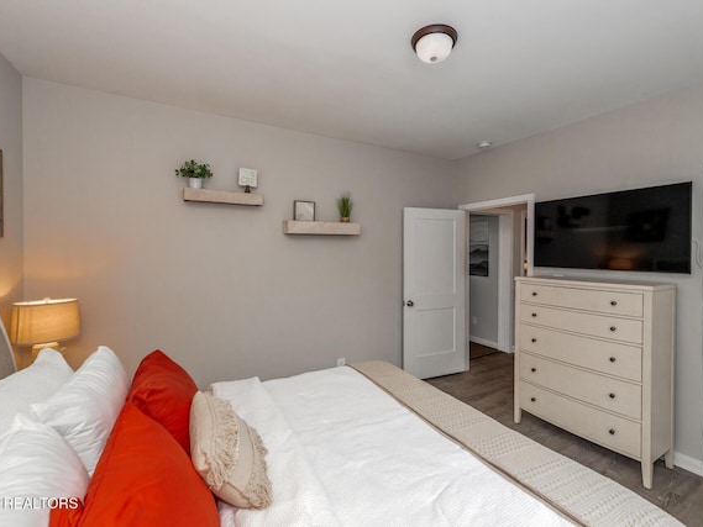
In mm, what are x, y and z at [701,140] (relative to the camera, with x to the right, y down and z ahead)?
(2304, -813, 2115)

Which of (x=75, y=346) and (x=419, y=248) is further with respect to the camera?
(x=419, y=248)

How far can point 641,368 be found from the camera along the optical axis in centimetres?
205

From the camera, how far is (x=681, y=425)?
7.25 feet

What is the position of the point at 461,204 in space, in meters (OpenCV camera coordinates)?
(1.33, -0.71, 3.96)

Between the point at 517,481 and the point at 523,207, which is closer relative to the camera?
the point at 517,481

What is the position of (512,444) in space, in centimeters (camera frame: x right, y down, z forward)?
(68, 77, 139)

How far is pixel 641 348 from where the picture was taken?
2.04 metres

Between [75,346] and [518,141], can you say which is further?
[518,141]

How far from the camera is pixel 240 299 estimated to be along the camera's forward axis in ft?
9.63

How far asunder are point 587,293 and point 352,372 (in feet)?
5.76

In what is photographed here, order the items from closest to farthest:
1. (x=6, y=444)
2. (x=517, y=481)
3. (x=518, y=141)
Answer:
(x=6, y=444), (x=517, y=481), (x=518, y=141)

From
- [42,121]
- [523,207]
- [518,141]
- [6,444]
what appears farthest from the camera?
[523,207]

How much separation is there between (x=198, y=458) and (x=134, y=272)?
6.59ft

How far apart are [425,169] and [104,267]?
3187mm

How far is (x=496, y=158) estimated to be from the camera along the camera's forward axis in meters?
3.52

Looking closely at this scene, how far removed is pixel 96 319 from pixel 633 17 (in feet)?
12.1

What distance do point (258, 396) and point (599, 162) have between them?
3067 mm

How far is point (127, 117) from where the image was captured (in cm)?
253

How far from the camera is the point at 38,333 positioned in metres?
1.94

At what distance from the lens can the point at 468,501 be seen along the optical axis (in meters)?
1.07

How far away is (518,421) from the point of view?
281 cm

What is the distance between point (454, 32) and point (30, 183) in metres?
2.79
